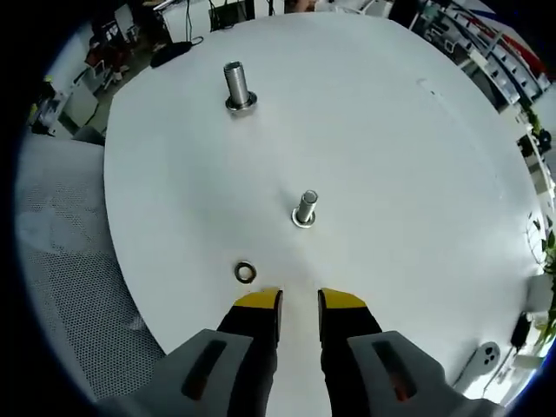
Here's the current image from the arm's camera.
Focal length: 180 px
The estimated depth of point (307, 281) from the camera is 15.1 centimeters.
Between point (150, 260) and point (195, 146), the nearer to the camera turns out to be point (150, 260).
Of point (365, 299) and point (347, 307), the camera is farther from point (365, 299).
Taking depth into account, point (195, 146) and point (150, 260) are 13.6 centimeters apart.
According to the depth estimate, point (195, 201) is 16.5 centimeters from the camera.
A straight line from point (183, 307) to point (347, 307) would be 15.2 centimeters long.
